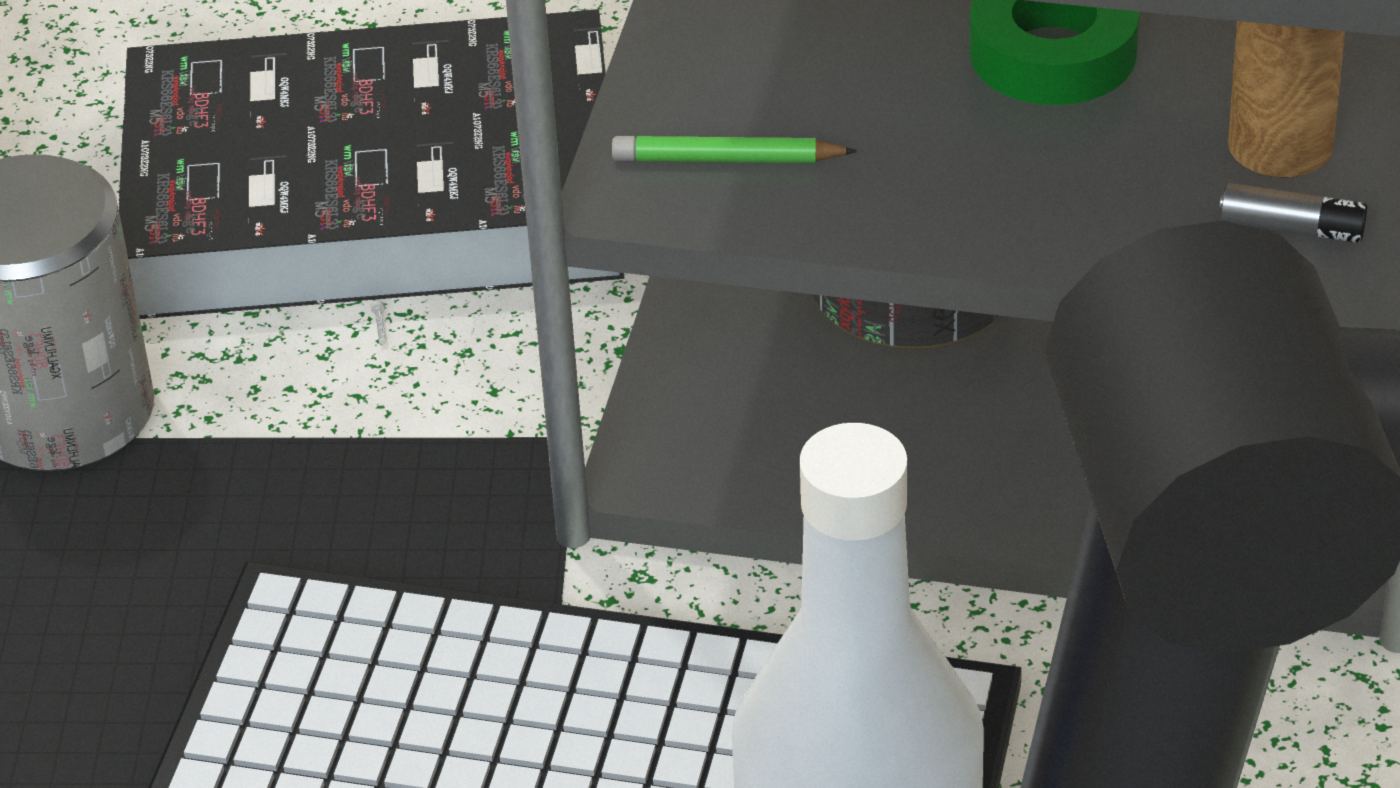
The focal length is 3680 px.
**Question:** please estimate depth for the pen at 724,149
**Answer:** 1.35 m

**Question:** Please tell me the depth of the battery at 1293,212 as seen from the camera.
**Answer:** 1.30 m

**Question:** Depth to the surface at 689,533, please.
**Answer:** 1.42 m

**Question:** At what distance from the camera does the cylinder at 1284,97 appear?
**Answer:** 1.31 m

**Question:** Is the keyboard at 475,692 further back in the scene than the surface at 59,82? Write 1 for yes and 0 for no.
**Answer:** 0

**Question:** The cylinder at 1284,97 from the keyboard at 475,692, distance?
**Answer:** 0.36 m

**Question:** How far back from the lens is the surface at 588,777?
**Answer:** 1.32 m

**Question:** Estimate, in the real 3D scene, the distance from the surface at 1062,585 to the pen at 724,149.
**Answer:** 0.21 m

